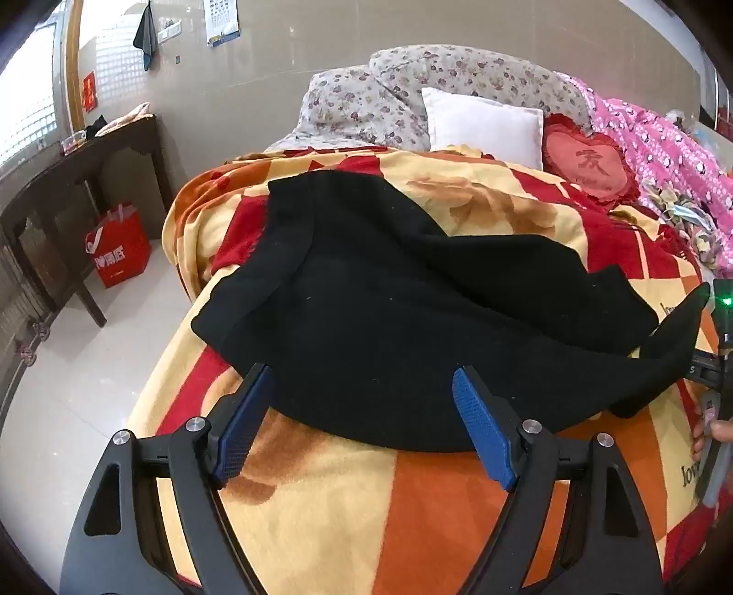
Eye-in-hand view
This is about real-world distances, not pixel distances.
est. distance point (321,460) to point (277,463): 3.0 cm
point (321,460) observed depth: 16.1 cm
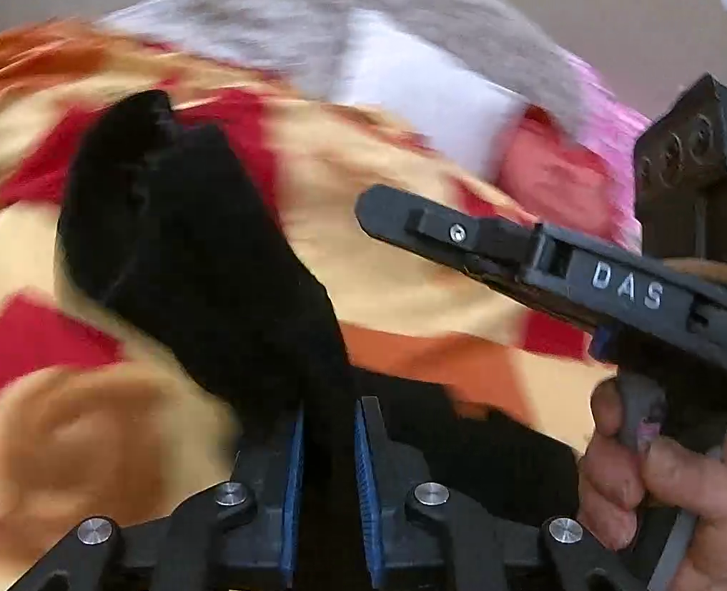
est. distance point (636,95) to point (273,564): 170.7 cm
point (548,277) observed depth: 10.3 cm
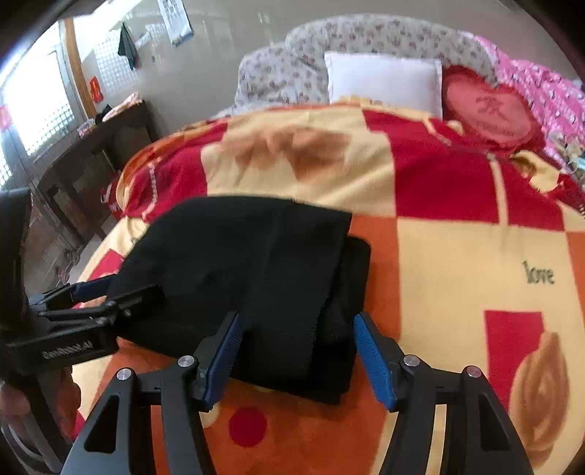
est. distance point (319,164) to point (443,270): 16.8 cm
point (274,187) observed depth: 25.6 cm
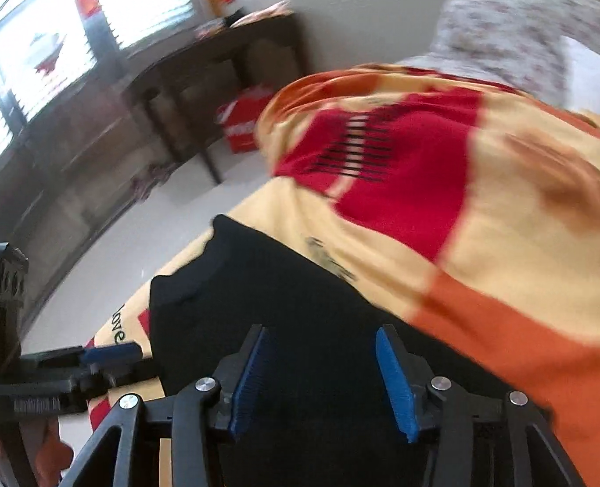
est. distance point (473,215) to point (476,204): 1.0 cm
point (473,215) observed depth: 19.3 cm
